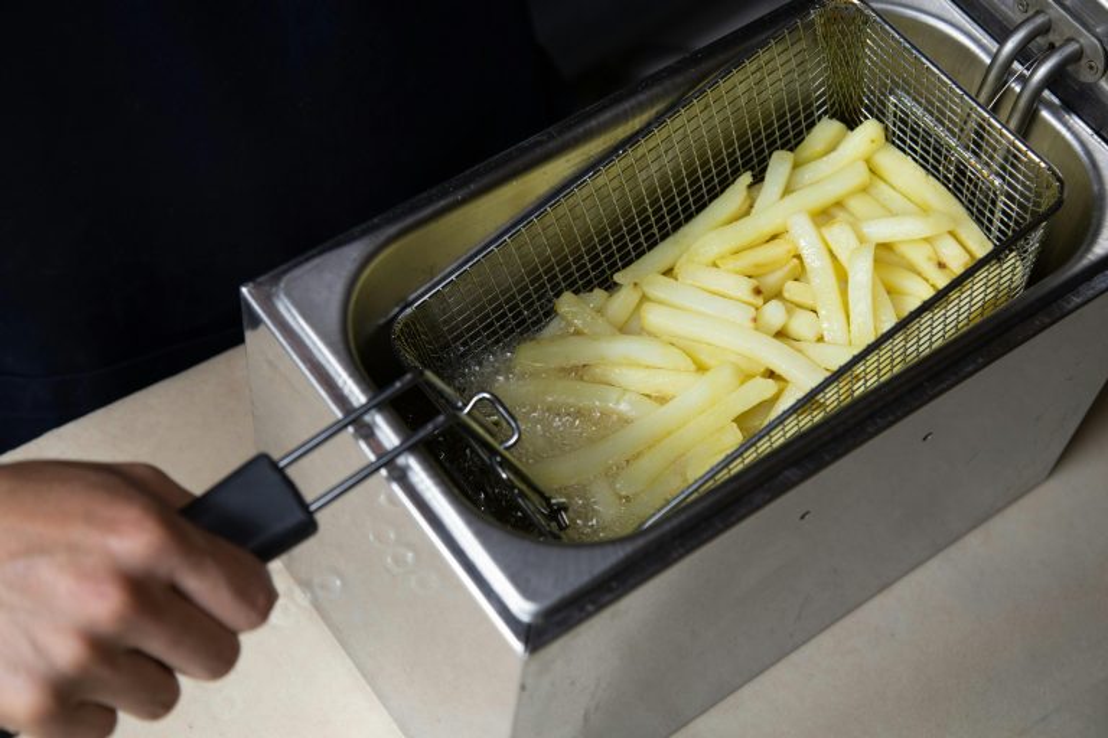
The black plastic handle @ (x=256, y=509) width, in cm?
The real width of the black plastic handle @ (x=256, y=509) is roughly 3.3 centimetres.
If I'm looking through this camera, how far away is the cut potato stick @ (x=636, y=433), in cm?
The z-distance from the camera to the cut potato stick @ (x=636, y=433) is 89.7 centimetres.
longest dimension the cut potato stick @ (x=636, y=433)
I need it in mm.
The length of the cut potato stick @ (x=636, y=433) is about 93 millimetres.
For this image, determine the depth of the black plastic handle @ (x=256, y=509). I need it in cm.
The distance between the lens and the black plastic handle @ (x=256, y=509) is 75.4 centimetres.
